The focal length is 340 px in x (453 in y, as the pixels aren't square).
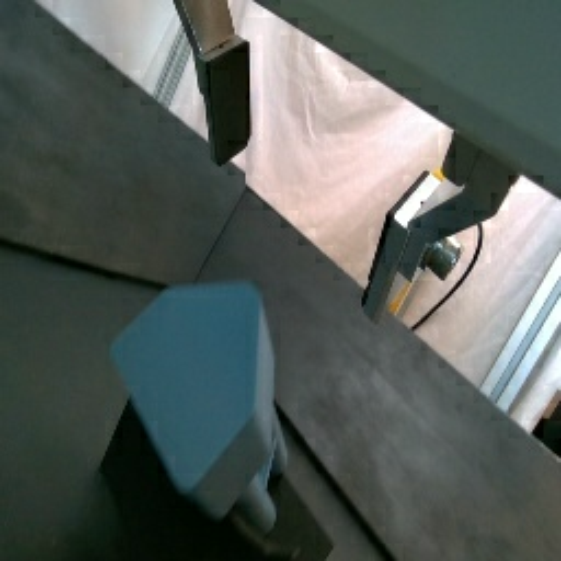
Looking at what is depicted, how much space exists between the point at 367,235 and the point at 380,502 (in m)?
0.37

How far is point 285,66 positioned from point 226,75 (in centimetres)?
72.9

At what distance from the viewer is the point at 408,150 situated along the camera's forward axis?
0.62m

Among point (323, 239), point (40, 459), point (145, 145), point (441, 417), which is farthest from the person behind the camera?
point (323, 239)

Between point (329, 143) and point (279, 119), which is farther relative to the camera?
point (279, 119)

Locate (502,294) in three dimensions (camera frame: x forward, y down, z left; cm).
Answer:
(51.1, 1.3, -34.5)

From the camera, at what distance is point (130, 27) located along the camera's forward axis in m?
0.93

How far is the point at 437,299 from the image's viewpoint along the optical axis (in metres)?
0.56

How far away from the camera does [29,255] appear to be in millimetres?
339

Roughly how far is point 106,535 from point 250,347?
0.13m

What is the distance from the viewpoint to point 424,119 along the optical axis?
62.3 centimetres

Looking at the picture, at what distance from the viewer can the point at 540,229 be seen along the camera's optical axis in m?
0.51

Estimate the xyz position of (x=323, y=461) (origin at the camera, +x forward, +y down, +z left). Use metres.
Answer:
(0.375, 0.147, -0.054)

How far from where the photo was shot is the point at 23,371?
233mm

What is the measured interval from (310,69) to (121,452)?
72.7cm

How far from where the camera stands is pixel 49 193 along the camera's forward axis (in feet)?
1.16

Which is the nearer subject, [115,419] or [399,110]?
[115,419]

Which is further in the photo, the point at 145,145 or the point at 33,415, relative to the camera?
the point at 145,145

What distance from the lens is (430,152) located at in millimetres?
603

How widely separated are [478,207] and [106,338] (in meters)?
0.32

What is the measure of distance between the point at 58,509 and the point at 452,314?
537mm

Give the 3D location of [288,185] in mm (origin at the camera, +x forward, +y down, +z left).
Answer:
(733, -156, -30)

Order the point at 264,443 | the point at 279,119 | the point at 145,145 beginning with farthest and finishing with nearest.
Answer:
the point at 279,119 → the point at 145,145 → the point at 264,443
